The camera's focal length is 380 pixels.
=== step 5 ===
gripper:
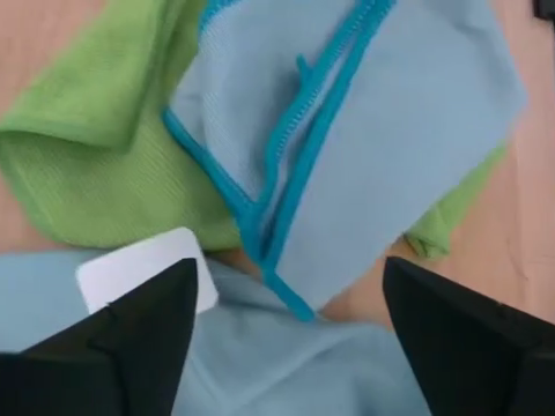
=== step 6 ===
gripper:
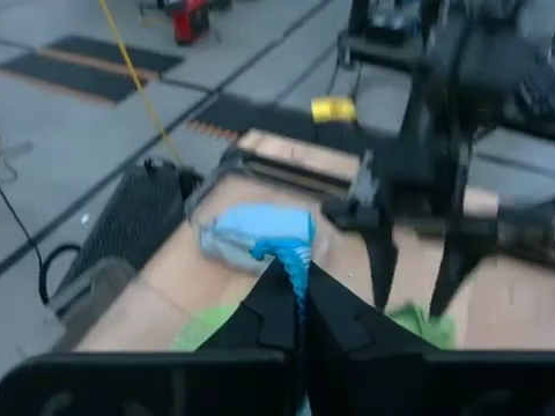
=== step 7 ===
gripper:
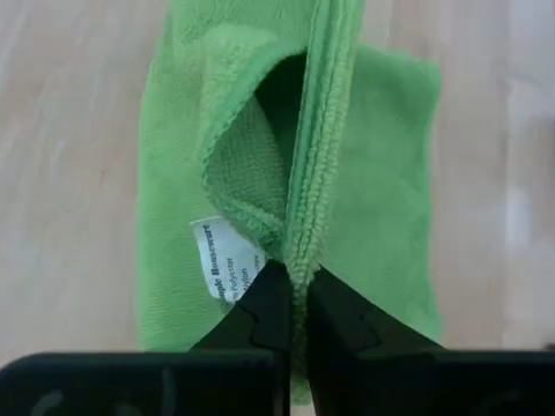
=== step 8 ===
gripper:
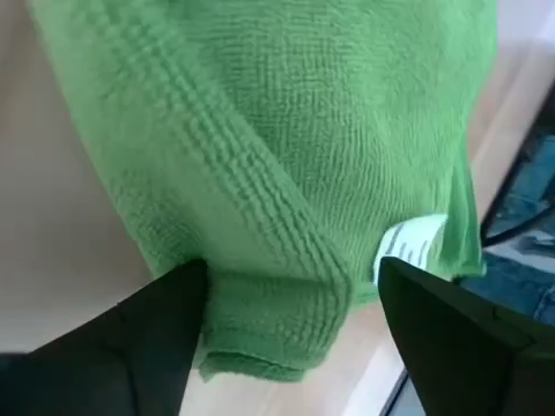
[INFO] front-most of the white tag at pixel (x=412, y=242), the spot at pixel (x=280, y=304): The spot at pixel (x=280, y=304)
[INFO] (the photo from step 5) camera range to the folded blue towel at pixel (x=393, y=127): 16.9 cm
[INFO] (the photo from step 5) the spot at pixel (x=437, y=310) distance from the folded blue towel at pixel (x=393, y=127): 10.7 cm
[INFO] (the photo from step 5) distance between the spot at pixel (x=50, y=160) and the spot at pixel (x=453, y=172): 17.7 cm
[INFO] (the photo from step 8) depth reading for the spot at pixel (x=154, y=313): 7.0 cm
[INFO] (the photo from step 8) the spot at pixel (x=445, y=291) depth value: 8.2 cm
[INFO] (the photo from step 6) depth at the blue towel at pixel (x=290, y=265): 9.6 cm
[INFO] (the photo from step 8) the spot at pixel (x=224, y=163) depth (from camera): 8.0 cm
